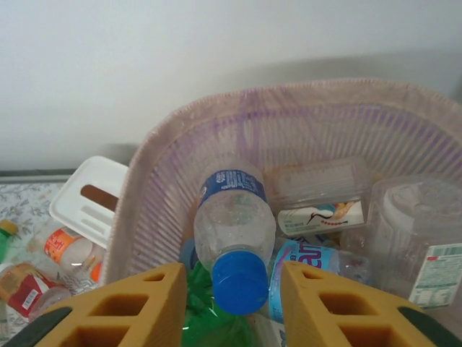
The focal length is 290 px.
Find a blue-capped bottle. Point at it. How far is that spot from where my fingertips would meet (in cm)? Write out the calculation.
Where the fingertips would meet: at (233, 276), depth ≈ 9.4 cm
Blue-capped bottle: at (234, 231), depth ≈ 17.7 cm
Forward = object depth - fingertip depth = 17.7 - 9.4 = 8.3 cm
Right of the fingertips ≈ 0.1 cm
Down from the fingertips ≈ 0.2 cm
Straight-line distance = √(forward² + right² + down²) = √(8.3² + 0.1² + 0.2²) = 8.3 cm
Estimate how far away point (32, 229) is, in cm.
53.6
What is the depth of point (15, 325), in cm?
44.9
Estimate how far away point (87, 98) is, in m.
0.434
